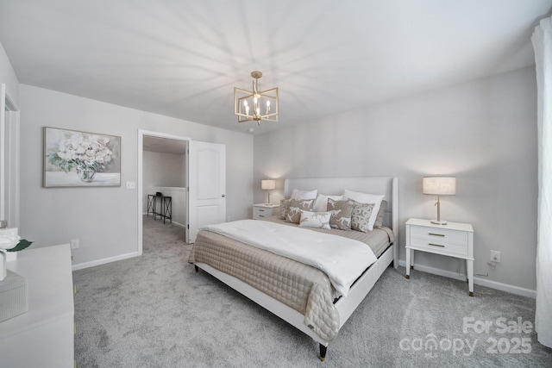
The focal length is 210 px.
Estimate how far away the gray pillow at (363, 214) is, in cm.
269.7
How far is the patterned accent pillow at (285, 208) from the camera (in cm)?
346.0
